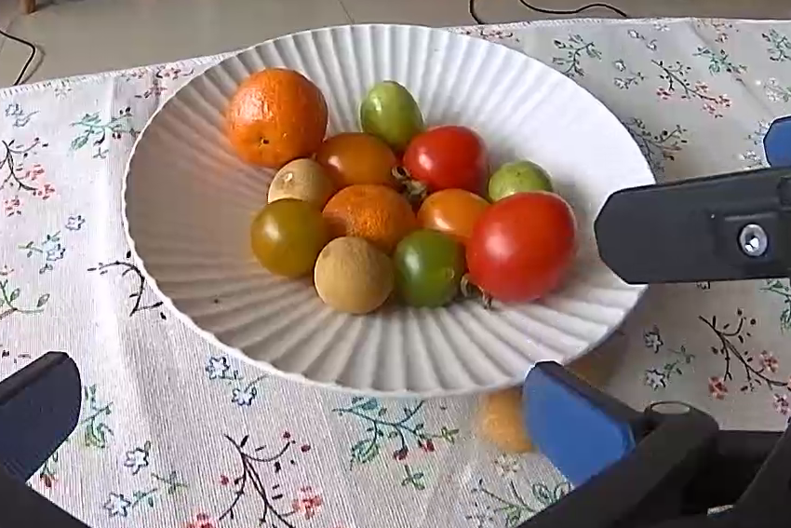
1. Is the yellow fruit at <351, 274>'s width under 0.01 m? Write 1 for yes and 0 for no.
0
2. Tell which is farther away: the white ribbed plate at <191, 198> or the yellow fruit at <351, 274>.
The white ribbed plate.
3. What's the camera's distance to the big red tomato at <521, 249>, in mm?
Approx. 216 mm.
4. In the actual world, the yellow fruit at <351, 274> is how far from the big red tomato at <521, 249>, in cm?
Approx. 5.7 cm.
